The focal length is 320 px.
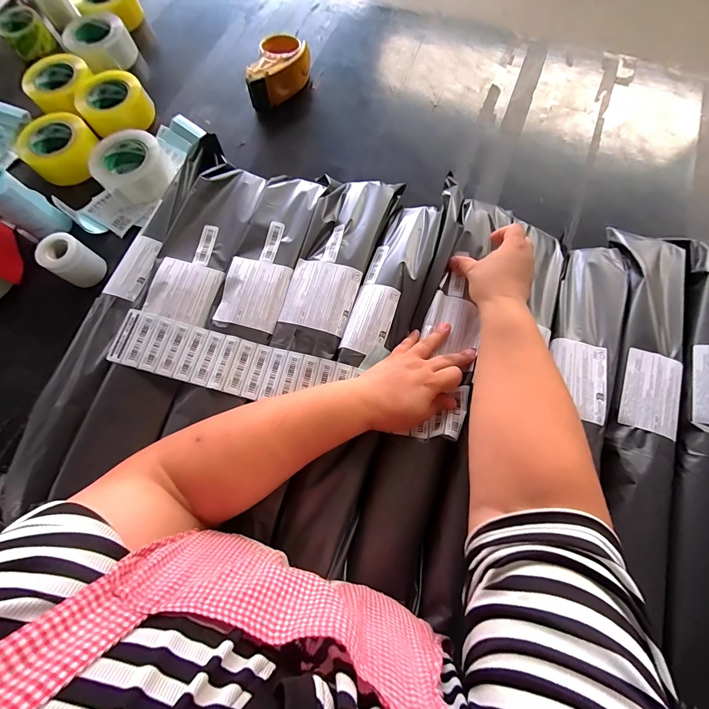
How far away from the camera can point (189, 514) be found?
29.0 cm

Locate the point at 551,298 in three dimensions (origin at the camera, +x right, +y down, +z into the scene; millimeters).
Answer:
(265, -76, 436)

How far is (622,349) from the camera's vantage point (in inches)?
16.02

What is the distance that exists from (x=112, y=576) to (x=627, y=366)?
1.774 feet

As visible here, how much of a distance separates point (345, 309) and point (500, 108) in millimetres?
548

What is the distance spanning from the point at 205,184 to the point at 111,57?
0.497 m

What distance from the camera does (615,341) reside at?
408 mm

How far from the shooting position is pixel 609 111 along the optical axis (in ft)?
2.046

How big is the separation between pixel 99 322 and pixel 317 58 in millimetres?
696

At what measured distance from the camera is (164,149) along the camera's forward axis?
1.985ft

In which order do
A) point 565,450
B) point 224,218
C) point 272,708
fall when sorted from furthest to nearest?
1. point 224,218
2. point 565,450
3. point 272,708

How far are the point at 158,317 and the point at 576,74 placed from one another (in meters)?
0.901

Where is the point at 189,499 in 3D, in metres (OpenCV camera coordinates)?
(-0.147, 0.129, 0.289)

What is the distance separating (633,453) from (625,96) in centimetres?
70.4

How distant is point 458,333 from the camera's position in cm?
43.1

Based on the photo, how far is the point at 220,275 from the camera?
1.488 ft

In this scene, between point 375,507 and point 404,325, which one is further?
point 404,325

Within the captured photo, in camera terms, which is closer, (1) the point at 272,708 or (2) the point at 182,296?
(1) the point at 272,708

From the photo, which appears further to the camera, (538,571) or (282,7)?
(282,7)

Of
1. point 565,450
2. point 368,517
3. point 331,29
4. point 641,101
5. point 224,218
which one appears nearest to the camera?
point 565,450

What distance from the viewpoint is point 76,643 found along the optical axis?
0.548 ft

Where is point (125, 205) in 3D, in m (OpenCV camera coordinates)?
(-0.408, -0.266, 0.577)

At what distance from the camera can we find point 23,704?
140 millimetres
